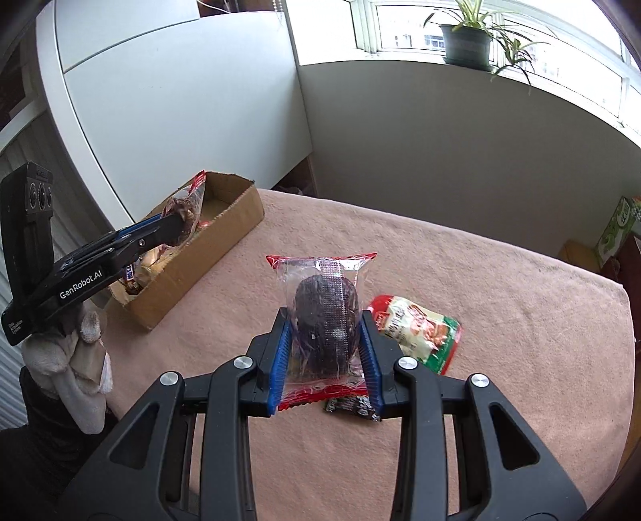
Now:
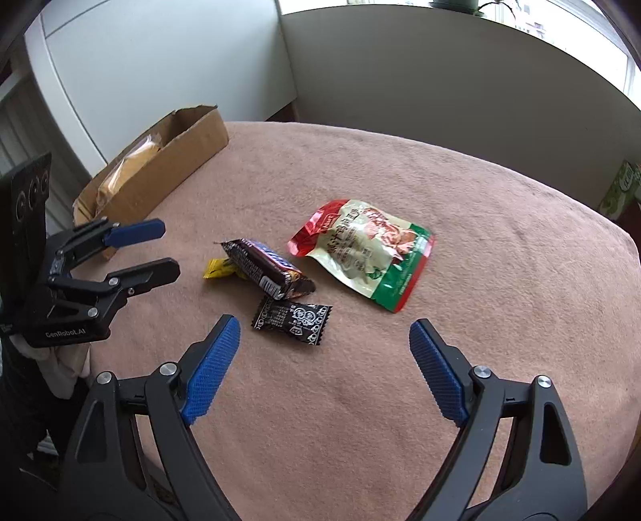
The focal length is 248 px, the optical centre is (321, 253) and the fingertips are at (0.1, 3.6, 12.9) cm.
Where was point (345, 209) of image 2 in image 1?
[392, 308]
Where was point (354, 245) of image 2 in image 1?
[403, 342]
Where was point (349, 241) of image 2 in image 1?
[399, 339]
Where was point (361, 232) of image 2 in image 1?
[408, 330]
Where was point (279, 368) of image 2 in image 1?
[349, 439]
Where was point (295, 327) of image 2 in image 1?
[362, 409]
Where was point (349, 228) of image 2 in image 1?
[398, 328]
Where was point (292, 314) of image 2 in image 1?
[359, 400]
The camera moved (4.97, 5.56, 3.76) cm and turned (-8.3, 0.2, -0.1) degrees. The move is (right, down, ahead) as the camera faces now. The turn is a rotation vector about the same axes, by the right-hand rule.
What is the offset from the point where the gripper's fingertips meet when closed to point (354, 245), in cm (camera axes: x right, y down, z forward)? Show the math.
In image 1: (403, 342)
Lens distortion: too large to triangulate
Depth by eye ≈ 17.8 cm
Right of the camera = (x − centre x) × depth / focal length = (354 − 321) × 17.8 / 248 = 2.4 cm
Down from the camera = (y − centre y) × depth / focal length = (245 − 253) × 17.8 / 248 = -0.6 cm
From the fingertips = (right, down, depth) − fingertips = (2.4, -0.6, 17.8) − (0.1, 3.6, 12.9) = (2.3, -4.2, 4.9) cm
If I closed now, would that point be between the fingertips? no
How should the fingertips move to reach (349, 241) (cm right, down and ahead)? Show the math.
In image 1: (399, 339)
Lens distortion: too large to triangulate
Depth by eye ≈ 18.0 cm
Right of the camera = (x − centre x) × depth / focal length = (349 − 321) × 18.0 / 248 = 2.0 cm
Down from the camera = (y − centre y) × depth / focal length = (241 − 253) × 18.0 / 248 = -0.9 cm
From the fingertips = (right, down, depth) − fingertips = (2.0, -0.9, 18.0) − (0.1, 3.6, 12.9) = (1.9, -4.5, 5.1) cm
If I closed now, would that point be between the fingertips? no
